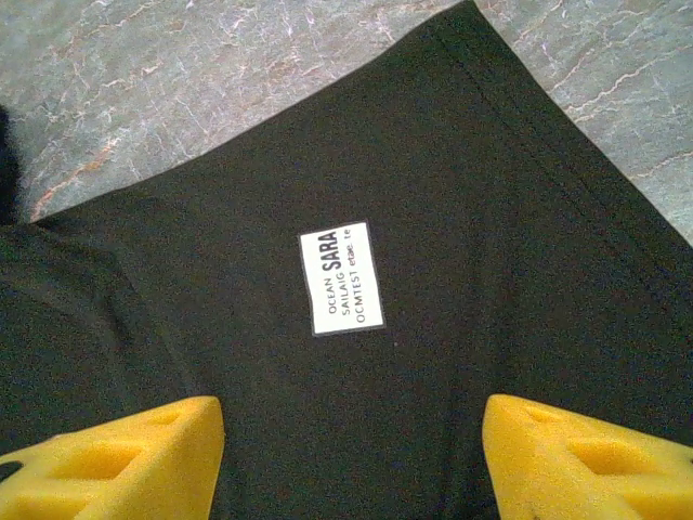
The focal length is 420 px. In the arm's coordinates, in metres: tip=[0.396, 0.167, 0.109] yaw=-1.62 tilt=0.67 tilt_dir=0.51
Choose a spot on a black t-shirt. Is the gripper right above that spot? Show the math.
Black t-shirt: at (455, 218)
Spot straight below the gripper: (436, 362)
Gap right in the image ≈ 0.010 m
Gap up in the image ≈ 0.060 m
Image right, in the arm's axes = (cos(yaw), sin(yaw)) = (cos(-1.62), sin(-1.62)) = (-0.049, -0.999)
Image up, in the arm's axes = (-sin(yaw), cos(yaw)) = (0.999, -0.049)
Move = gap right · image right + gap up · image up = 0.010 · (-0.049, -0.999) + 0.060 · (0.999, -0.049) = (0.059, -0.013) m
Goal = tip + move = (0.396, 0.167) + (0.059, -0.013) = (0.455, 0.154) m
Length of the move = √(0.059² + (-0.013)²) = 0.060 m
Lined up (within 0.02 m)? 0.060 ≥ 0.02, so no
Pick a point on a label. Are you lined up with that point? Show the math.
Label: at (341, 280)
Spot straight below the gripper: (436, 362)
Gap right in the image ≈ -0.042 m
Gap up in the image ≈ 0.035 m
Image right, in the arm's axes = (cos(yaw), sin(yaw)) = (cos(-1.62), sin(-1.62)) = (-0.049, -0.999)
Image up, in the arm's axes = (-sin(yaw), cos(yaw)) = (0.999, -0.049)
Move = gap right · image right + gap up · image up = -0.042 · (-0.049, -0.999) + 0.035 · (0.999, -0.049) = (0.037, 0.040) m
Goal = tip + move = (0.396, 0.167) + (0.037, 0.040) = (0.433, 0.207) m
Length of the move = √(0.037² + 0.040²) = 0.054 m
Lined up (within 0.02 m)? 0.054 ≥ 0.02, so no
